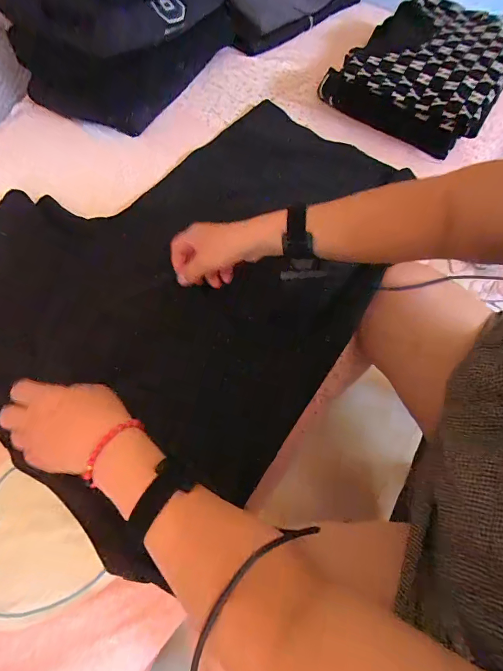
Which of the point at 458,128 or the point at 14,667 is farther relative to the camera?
the point at 458,128

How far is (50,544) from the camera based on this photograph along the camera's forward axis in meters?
0.389

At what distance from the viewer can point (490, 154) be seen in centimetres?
65.0

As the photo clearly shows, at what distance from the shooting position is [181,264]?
46.3 cm

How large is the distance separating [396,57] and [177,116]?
0.397 metres

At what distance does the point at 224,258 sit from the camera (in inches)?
17.60

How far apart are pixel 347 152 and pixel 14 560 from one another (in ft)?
2.394

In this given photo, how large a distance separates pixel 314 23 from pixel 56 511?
3.319ft

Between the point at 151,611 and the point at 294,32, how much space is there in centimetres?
102.5

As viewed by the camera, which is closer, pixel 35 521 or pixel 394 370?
pixel 35 521

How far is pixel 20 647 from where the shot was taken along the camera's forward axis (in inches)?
14.05

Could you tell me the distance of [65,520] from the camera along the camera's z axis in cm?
39.5

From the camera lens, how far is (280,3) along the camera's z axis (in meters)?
0.859

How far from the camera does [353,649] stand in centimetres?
25.7

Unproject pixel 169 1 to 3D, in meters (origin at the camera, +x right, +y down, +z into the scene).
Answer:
(-0.126, -0.532, 0.570)

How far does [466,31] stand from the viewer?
59.2cm

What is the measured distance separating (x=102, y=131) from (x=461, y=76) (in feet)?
2.004

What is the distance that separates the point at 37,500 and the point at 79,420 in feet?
0.428

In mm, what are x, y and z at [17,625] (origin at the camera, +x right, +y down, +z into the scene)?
(-221, 277, 361)

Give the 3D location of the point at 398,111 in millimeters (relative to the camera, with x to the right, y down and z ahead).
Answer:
(252, -378, 581)

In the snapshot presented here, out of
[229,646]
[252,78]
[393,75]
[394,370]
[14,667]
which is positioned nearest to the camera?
[229,646]

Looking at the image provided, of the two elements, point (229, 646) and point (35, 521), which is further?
point (35, 521)

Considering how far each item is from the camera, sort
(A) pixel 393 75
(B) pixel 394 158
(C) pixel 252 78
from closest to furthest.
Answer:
1. (A) pixel 393 75
2. (B) pixel 394 158
3. (C) pixel 252 78
